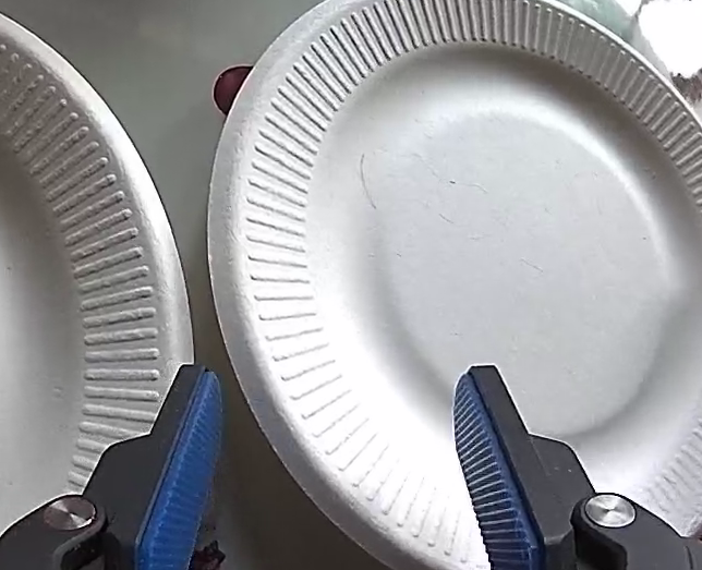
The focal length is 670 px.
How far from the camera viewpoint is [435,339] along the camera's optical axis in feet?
0.53

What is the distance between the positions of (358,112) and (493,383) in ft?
0.27

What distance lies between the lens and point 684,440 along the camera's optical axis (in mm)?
169

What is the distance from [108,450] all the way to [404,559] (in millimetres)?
67

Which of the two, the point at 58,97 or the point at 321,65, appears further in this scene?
the point at 321,65

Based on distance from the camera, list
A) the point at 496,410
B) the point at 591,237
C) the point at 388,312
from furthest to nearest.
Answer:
1. the point at 591,237
2. the point at 388,312
3. the point at 496,410

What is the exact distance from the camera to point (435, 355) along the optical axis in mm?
159

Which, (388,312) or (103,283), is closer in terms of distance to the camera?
(103,283)

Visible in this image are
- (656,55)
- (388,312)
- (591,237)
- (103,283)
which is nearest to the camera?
(103,283)

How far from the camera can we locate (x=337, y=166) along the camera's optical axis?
16.0 cm

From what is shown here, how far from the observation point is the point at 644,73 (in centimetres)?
19.8

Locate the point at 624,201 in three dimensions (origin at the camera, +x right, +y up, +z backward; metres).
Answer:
(0.085, 0.024, -0.195)

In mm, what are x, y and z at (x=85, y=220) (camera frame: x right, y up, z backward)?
(-54, 12, -129)

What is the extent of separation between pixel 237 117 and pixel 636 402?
0.430 feet

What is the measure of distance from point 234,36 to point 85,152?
6.3 centimetres

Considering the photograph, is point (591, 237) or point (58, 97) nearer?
point (58, 97)

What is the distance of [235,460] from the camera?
0.14 metres

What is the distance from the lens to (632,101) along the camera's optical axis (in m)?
0.20

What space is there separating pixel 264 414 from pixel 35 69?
89mm

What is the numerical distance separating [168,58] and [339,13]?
4.7cm

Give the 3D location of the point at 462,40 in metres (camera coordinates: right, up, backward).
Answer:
(0.033, 0.071, -0.185)

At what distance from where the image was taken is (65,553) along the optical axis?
70mm

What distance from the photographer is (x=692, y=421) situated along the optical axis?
0.17 m
